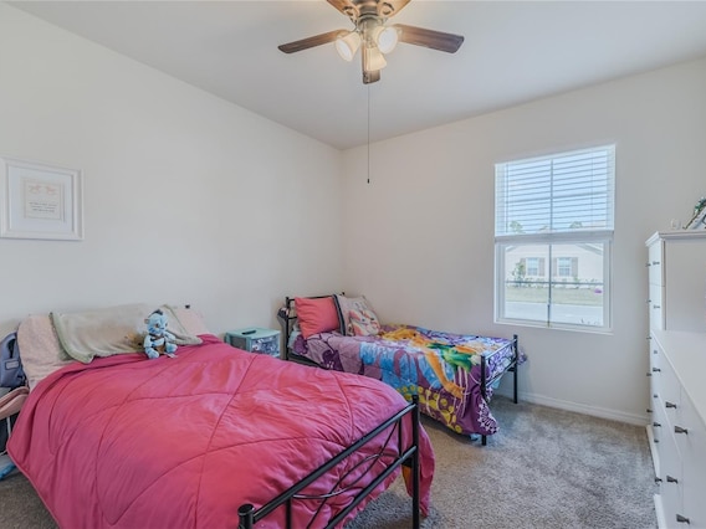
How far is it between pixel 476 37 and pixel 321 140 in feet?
7.29

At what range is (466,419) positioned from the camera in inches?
95.1

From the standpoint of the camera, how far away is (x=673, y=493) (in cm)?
136

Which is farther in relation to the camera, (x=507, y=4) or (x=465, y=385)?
(x=465, y=385)

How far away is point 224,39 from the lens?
2.29m

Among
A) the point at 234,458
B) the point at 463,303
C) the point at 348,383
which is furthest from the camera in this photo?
the point at 463,303

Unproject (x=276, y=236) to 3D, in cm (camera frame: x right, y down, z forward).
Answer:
(-79, -29, 363)

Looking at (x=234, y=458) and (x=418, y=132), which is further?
(x=418, y=132)

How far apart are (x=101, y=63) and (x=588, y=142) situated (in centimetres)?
368

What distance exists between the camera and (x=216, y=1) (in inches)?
77.4

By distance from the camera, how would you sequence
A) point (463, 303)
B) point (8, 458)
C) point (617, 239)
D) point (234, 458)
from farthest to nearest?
point (463, 303), point (617, 239), point (8, 458), point (234, 458)

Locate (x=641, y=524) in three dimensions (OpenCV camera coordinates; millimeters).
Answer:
(1390, 1251, 1665)

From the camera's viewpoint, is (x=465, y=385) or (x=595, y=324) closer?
(x=465, y=385)

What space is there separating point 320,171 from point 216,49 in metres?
1.87

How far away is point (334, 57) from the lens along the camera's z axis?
2.45 m

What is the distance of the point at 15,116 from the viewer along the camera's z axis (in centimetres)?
207

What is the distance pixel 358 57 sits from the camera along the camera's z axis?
2.44 metres

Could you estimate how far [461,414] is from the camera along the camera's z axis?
7.96 feet

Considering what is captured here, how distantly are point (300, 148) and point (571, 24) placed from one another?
103 inches

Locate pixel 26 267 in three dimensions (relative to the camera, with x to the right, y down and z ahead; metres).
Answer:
(-1.93, 0.02, 2.09)

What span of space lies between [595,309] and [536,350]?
23.2 inches

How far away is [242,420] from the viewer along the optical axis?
1331 millimetres

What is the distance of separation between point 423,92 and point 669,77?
177 cm
